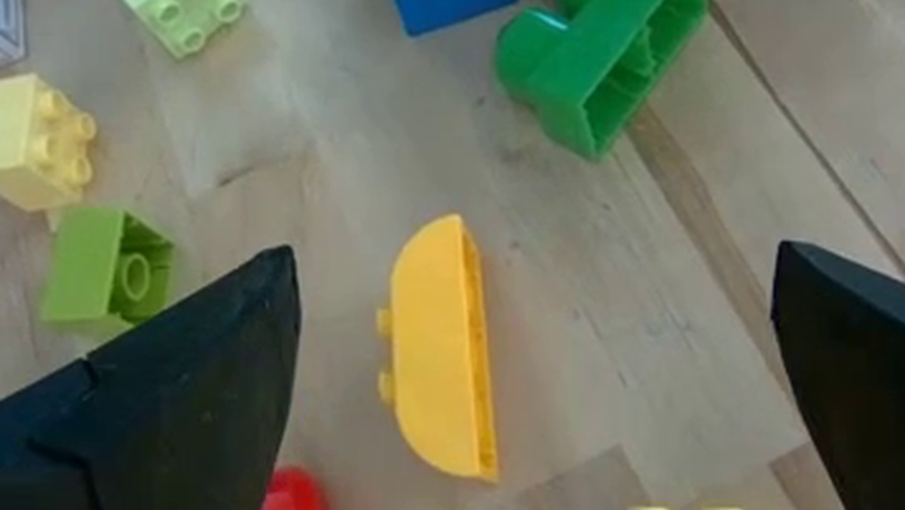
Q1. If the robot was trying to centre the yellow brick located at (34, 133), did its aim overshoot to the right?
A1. yes

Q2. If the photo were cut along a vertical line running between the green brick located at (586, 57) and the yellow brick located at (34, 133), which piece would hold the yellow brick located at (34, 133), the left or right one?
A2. left

